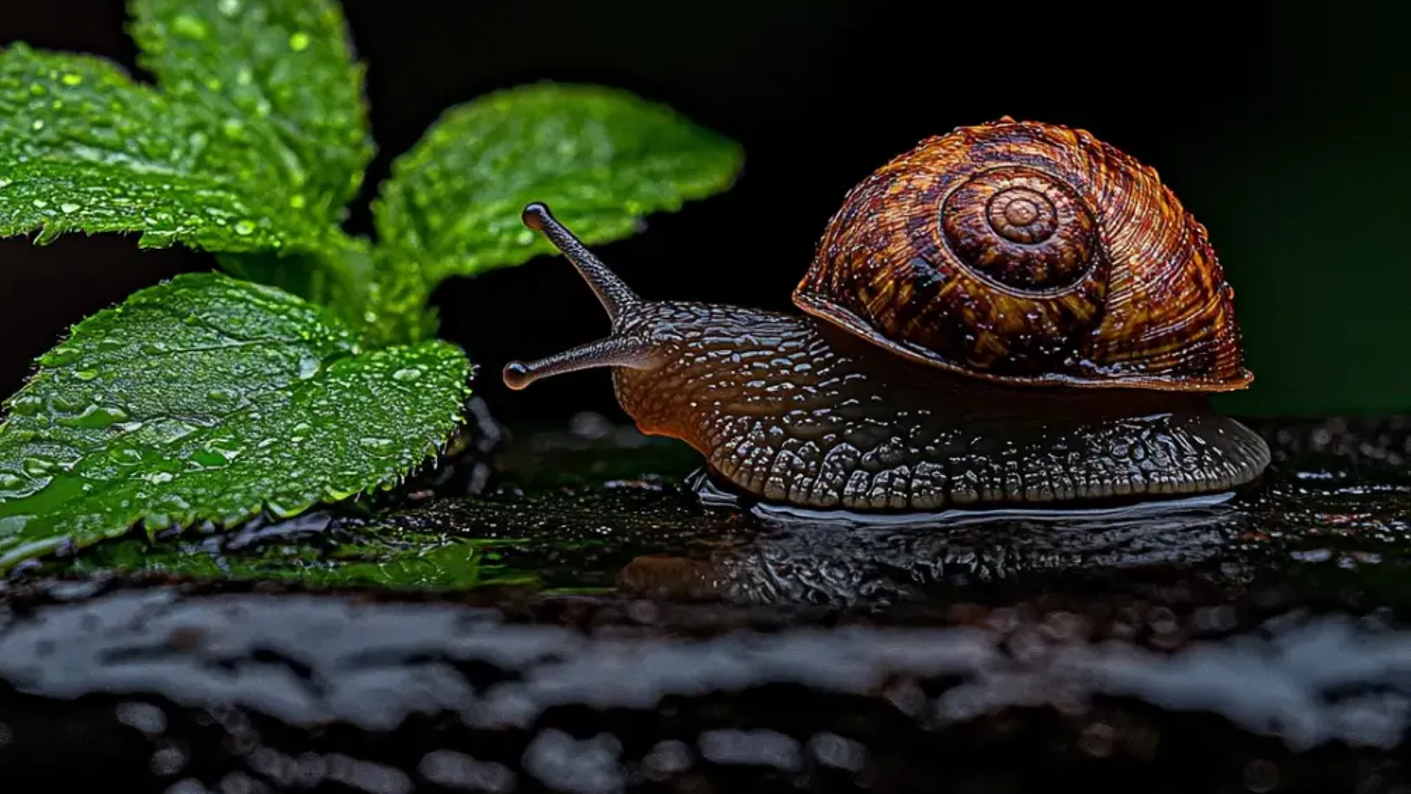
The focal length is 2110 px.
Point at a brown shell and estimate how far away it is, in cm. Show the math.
Position in the image: (1029, 266)
Edge pixels: (827, 228), (1230, 305)
Apparent size = √((1230 - 827)² + (305 - 228)²) = 410 px
Physical size ≈ 2.1 cm
Distance from the camera = focal length · physical size / apparent size = 2110 · 2.1 / 410 = 10.8 cm
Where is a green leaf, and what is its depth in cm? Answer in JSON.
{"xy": [204, 418], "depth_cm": 10.1}
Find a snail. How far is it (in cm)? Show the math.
Position in the image: (953, 343)
Edge pixels: (505, 375), (1236, 323)
Apparent size = √((1236 - 505)² + (375 - 323)²) = 733 px
Physical size ≈ 3.8 cm
Distance from the camera = focal length · physical size / apparent size = 2110 · 3.8 / 733 = 10.9 cm
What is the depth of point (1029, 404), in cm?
10.9
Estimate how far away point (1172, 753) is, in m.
0.09
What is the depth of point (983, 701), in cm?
8.7
